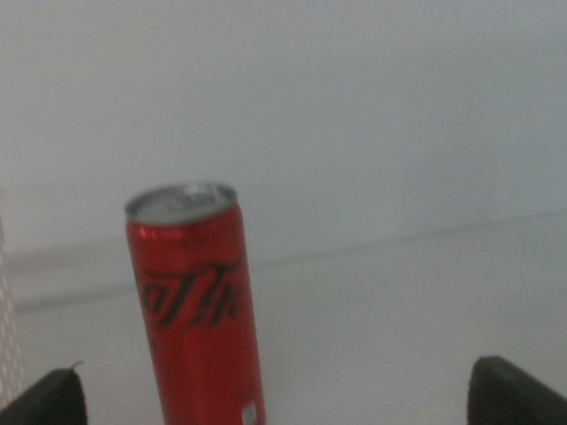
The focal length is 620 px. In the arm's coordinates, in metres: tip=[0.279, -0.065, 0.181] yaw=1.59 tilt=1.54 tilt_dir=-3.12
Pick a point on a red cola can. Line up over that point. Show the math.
Red cola can: at (199, 326)
Spot straight below the gripper: below the picture
Gap right in the picture ≈ -0.035 m
Gap up in the picture ≈ 0.163 m
Picture right, in the arm's axes = (cos(yaw), sin(yaw)) = (cos(1.59), sin(1.59)) = (-0.019, 1.000)
Picture up, in the arm's axes = (-sin(yaw), cos(yaw)) = (-1.000, -0.019)
Move = gap right * picture right + gap up * picture up = -0.035 * (-0.019, 1.000) + 0.163 * (-1.000, -0.019) = (-0.162, -0.038) m
Target = tip + move = (0.279, -0.065) + (-0.162, -0.038) = (0.117, -0.103) m
Distance to move = sqrt((-0.162)^2 + (-0.038)^2) = 0.166 m
Lined up before the move (within 0.02 m)? 0.166 >= 0.02, so no
